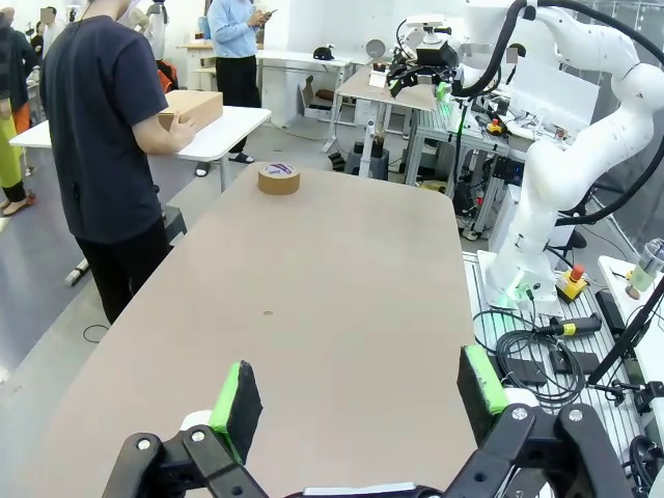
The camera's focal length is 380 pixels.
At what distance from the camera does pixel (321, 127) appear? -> 4.31 m.
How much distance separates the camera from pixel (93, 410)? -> 0.42 m.
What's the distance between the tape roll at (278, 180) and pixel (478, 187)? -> 2.32 m.
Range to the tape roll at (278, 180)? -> 0.92 m.
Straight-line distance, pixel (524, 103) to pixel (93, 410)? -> 2.63 m.
